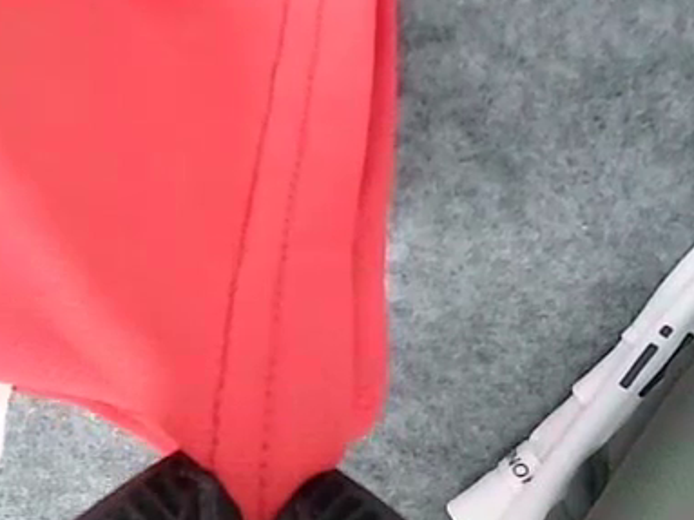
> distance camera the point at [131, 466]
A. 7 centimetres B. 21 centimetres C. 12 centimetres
B.
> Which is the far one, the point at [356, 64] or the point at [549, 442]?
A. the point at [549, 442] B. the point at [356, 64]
A.
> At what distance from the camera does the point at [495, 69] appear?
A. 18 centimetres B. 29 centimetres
A.
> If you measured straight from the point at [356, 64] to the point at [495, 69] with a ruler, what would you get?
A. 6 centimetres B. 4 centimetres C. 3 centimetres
B.
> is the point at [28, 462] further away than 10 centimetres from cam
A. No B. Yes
B.
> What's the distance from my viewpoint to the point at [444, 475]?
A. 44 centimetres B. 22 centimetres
B.
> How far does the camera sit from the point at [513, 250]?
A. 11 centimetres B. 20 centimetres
B.
